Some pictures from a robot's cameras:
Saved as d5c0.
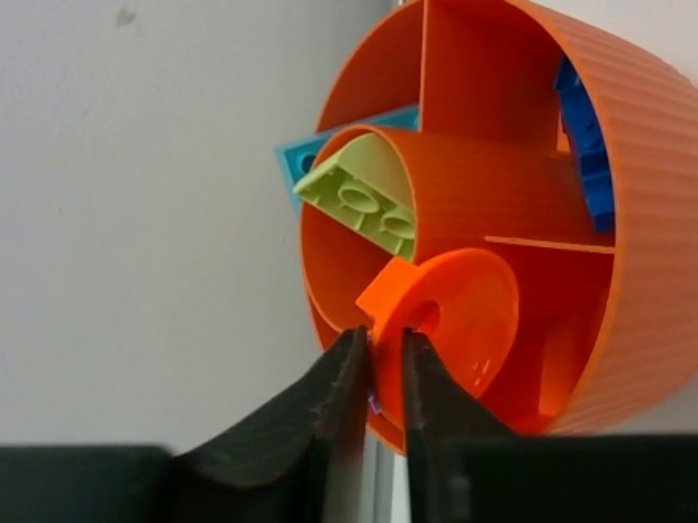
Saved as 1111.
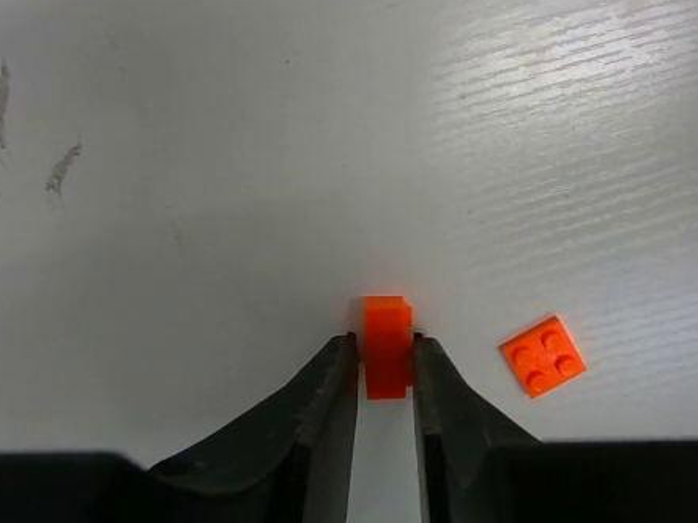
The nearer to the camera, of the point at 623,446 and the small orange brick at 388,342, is the point at 623,446.
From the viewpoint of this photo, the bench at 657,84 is 0.130 m away.
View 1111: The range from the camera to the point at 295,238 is 0.145 m.
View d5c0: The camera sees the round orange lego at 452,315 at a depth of 0.151 m.
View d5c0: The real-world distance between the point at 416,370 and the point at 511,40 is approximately 0.138 m.
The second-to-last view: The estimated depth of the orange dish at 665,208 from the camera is 0.143 m.
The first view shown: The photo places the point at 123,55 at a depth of 0.328 m.
